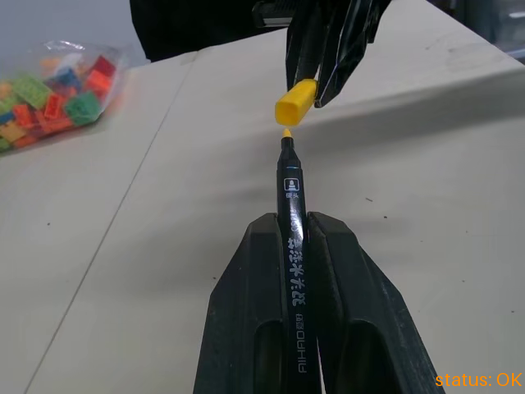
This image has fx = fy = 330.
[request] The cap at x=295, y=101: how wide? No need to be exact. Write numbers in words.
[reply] One centimetre.
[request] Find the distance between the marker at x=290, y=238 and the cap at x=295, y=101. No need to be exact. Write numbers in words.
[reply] Six centimetres.
